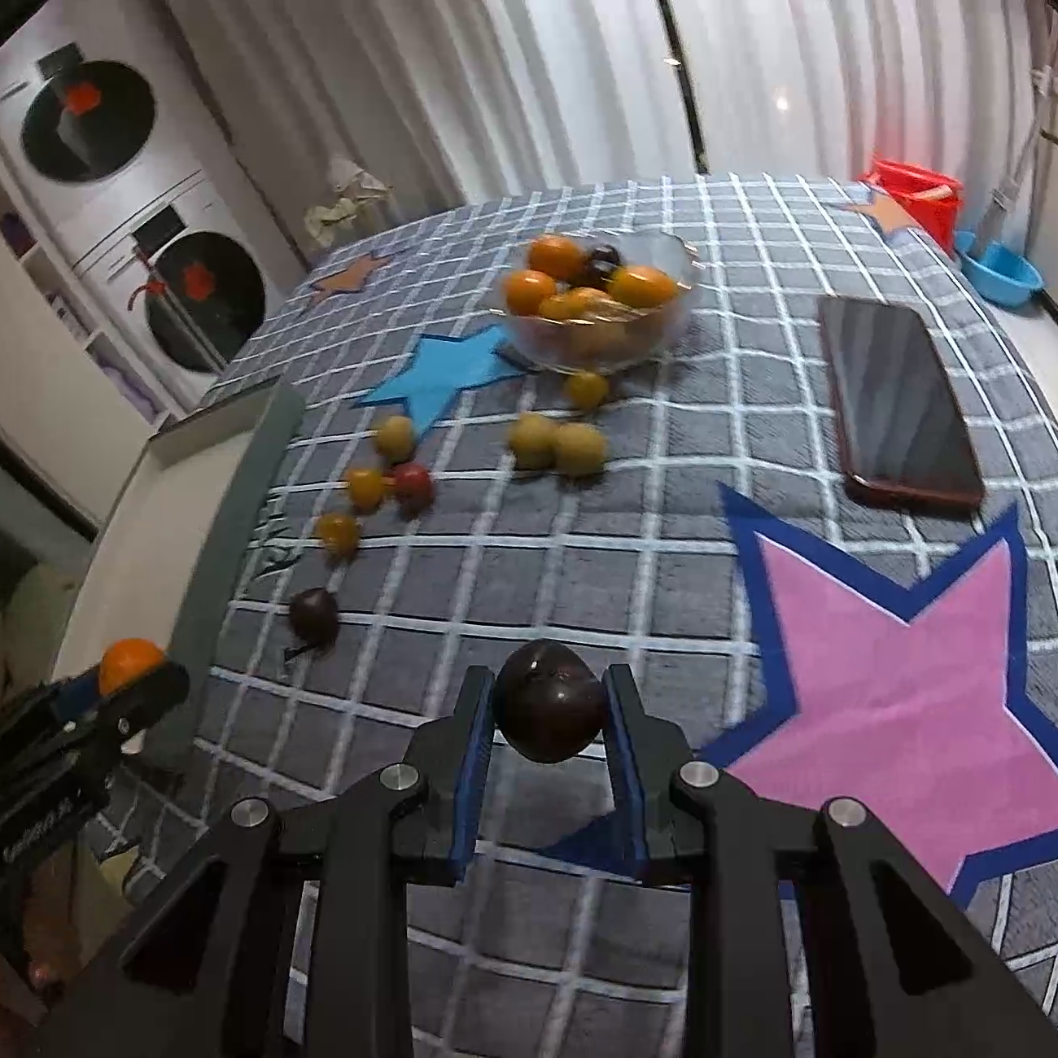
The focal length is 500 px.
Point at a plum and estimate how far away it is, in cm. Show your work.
Location: (550, 710)
Edge pixels: (507, 659), (586, 745)
Size in pixels = sqrt((586 - 507)^2 + (745 - 659)^2) = 117 px
Real size: about 2.7 cm
Depth = focal length * real size / size in pixels = 500 * 2.7 / 117 = 11.5 cm
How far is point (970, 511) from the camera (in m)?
0.164
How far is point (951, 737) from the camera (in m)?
0.126
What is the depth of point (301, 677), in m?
0.217
